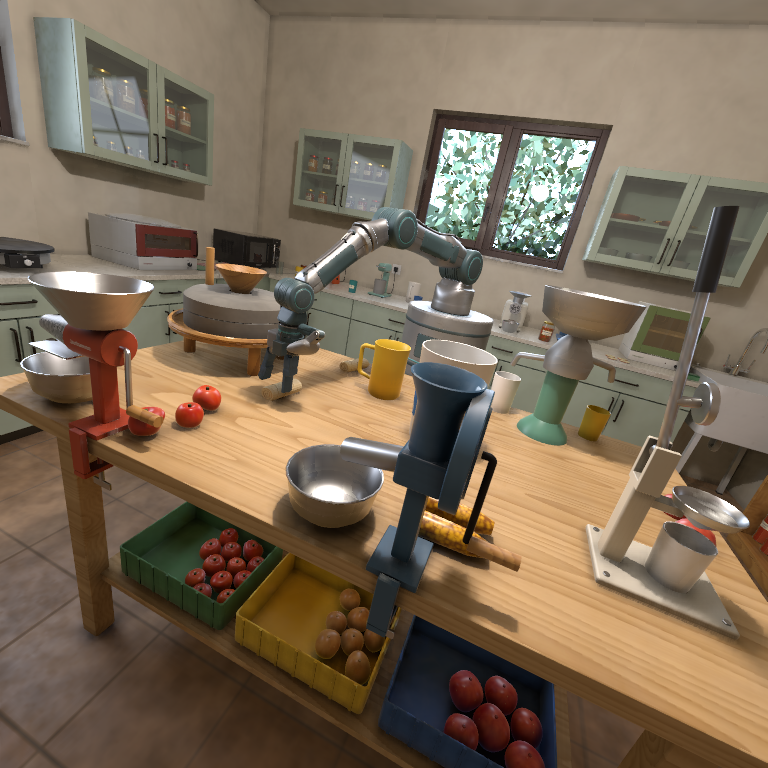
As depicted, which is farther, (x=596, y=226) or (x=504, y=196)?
(x=504, y=196)

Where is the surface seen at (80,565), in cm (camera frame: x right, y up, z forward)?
(-86.5, -51.7, 107.6)

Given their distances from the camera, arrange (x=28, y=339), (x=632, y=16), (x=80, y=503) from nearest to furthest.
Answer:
1. (x=80, y=503)
2. (x=28, y=339)
3. (x=632, y=16)

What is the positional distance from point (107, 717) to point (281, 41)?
4.431 metres

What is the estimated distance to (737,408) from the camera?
7.486ft

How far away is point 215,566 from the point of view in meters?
1.140

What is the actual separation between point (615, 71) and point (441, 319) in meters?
2.562

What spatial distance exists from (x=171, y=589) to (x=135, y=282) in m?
0.832

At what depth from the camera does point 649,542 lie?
74.9 centimetres

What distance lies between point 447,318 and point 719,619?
3.312 ft

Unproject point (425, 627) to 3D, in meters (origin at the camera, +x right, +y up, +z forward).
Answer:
(0.122, -0.715, 1.109)

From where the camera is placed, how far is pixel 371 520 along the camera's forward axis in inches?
26.02

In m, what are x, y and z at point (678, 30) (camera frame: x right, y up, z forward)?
(1.837, 2.206, 2.355)

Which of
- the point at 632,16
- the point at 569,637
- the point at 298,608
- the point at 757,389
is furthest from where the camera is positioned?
the point at 757,389

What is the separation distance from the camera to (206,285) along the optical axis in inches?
47.19

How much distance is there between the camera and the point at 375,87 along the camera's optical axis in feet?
10.068

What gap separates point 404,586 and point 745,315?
3314 mm

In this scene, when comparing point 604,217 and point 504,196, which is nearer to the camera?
point 604,217

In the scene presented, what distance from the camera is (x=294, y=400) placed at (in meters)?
1.044

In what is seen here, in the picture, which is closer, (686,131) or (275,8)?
(686,131)

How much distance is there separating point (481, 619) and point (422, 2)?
3672 millimetres

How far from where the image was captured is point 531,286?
10.005 feet

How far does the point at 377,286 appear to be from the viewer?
310.9 cm
